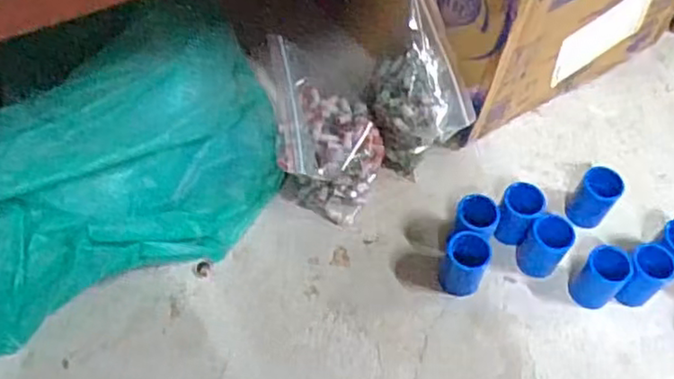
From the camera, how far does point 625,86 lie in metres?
0.752

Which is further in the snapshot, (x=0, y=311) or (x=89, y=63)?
(x=89, y=63)

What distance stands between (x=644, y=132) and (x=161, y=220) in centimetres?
51.2

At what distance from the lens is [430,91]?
604mm

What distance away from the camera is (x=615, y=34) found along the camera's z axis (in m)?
0.700

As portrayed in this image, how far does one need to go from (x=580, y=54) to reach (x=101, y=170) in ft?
1.558

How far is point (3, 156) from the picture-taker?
0.490m

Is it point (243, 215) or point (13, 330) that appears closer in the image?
point (13, 330)

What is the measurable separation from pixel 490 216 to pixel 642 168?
213mm

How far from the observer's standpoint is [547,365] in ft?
1.893

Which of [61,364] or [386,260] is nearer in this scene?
[61,364]

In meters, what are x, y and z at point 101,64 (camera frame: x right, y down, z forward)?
(-0.196, -0.104, 0.567)

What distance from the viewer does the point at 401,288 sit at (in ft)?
2.013

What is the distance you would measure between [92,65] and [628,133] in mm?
541

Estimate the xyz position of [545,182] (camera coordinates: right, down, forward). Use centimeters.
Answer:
(21.1, -0.7, 67.6)

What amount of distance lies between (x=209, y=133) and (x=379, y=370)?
0.255 meters

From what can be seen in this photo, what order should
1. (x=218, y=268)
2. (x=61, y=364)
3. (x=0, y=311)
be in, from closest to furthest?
(x=0, y=311), (x=61, y=364), (x=218, y=268)

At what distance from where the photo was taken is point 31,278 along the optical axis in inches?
20.22

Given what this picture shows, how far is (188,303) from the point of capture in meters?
0.593

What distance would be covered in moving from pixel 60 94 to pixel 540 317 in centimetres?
44.7

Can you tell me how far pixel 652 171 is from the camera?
0.695m

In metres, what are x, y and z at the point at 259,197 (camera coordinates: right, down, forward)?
(-0.073, 0.007, 0.633)

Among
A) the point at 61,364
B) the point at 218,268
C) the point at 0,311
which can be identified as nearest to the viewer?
the point at 0,311
